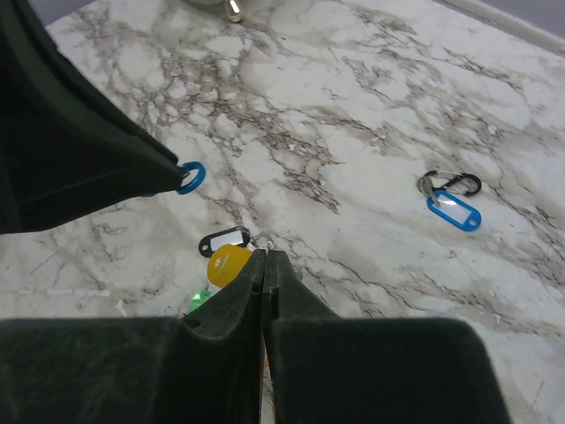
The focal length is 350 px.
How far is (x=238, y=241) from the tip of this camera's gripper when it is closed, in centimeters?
17.0

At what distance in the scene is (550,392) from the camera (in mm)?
237

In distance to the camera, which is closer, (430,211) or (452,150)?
(430,211)

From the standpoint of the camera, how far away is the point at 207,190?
1.149 feet

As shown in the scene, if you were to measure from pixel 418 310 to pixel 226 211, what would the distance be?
0.190 m

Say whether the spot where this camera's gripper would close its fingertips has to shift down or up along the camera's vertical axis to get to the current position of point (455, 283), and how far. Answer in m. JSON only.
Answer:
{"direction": "down", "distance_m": 0.039}

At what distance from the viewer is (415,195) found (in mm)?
323

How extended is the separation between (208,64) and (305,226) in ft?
0.882

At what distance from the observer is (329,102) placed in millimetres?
392

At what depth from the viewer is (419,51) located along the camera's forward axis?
0.419m

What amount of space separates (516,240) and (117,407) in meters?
0.337

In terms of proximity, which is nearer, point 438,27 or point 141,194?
point 141,194

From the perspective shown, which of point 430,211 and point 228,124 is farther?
point 228,124

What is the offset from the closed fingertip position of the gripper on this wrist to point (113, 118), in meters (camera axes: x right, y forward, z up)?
(-0.068, 0.002, 0.060)

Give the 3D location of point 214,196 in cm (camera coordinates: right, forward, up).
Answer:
(-7.0, 34.6, 1.7)

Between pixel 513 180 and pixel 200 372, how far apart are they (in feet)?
1.185

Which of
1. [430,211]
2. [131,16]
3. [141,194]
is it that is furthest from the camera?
[131,16]

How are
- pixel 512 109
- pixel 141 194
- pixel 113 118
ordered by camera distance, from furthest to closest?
pixel 512 109 → pixel 141 194 → pixel 113 118

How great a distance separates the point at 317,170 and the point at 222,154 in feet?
0.341

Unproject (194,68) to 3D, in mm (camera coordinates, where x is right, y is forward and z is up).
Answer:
(-116, 447, 187)

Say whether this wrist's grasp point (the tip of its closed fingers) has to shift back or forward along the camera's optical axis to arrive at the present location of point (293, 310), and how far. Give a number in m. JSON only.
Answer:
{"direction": "back", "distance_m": 0.067}

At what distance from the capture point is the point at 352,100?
15.36 inches

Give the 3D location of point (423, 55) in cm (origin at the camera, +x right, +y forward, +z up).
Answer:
(16.8, 41.5, 19.1)

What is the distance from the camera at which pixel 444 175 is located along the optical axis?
32.9cm

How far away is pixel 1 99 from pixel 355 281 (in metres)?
0.252

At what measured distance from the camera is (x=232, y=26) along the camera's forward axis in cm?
48.4

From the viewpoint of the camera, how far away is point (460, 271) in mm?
284
